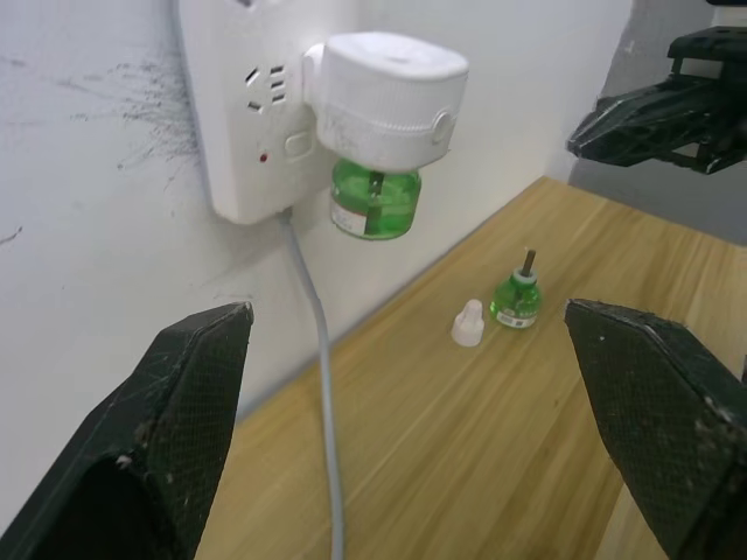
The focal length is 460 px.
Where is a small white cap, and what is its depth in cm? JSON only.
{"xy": [468, 327], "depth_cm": 38.1}
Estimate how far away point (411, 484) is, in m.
0.30
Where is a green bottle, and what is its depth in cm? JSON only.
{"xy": [375, 203], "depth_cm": 19.5}
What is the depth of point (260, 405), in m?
0.34
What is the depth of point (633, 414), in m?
0.08
